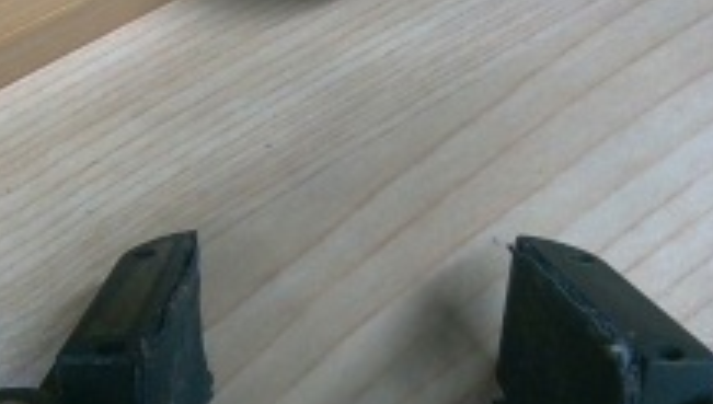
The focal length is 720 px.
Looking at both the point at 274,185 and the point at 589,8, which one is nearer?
the point at 274,185

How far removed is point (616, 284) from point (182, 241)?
0.173ft

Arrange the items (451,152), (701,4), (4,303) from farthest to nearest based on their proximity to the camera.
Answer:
(701,4) → (451,152) → (4,303)

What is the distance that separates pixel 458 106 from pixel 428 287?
35mm

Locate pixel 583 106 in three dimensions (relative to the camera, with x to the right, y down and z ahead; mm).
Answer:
(40, -17, 134)

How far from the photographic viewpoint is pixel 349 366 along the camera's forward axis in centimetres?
10.8

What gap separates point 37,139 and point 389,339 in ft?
0.228

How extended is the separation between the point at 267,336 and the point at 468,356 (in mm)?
31

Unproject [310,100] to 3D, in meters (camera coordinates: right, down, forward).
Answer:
(-0.009, -0.018, 0.130)

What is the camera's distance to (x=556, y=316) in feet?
0.266

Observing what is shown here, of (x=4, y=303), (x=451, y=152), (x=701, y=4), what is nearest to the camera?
(x=4, y=303)

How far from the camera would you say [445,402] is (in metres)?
0.107

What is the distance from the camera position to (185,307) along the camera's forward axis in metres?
0.082

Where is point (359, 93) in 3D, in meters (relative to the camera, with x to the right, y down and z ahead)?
(0.000, -0.019, 0.131)

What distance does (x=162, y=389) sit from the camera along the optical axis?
72 millimetres

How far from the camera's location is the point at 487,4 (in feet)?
0.469

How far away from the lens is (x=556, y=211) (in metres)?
0.124

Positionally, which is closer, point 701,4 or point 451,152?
point 451,152

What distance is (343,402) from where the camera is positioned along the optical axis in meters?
0.106

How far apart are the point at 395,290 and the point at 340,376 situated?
1.7 centimetres

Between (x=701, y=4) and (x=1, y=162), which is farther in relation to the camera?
(x=701, y=4)

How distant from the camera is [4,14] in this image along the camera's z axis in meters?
0.120
